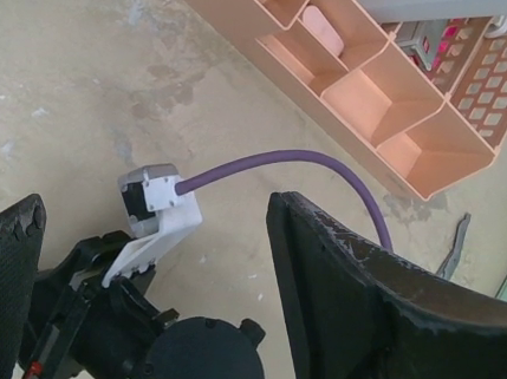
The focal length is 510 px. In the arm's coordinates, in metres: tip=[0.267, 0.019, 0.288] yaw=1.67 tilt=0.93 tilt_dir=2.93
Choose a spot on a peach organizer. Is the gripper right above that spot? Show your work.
Peach organizer: at (430, 102)
Where the gripper would land: (48, 161)
Error right in the image: about 0.321 m
Error up in the image: about 0.052 m
Image right, in the arm's axes = (cos(yaw), sin(yaw)) = (cos(1.67), sin(1.67)) = (-0.099, 0.995)
Image up, in the arm's axes = (-sin(yaw), cos(yaw)) = (-0.995, -0.099)
Move = error right * image right + error up * image up = 0.321 * (-0.099, 0.995) + 0.052 * (-0.995, -0.099) = (-0.084, 0.314) m
Target = tip + move = (0.267, 0.019) + (-0.084, 0.314) = (0.183, 0.333) m
Length of the move = sqrt((-0.084)^2 + 0.314^2) = 0.325 m
Lined up (within 0.02 m)? 0.325 >= 0.02, so no
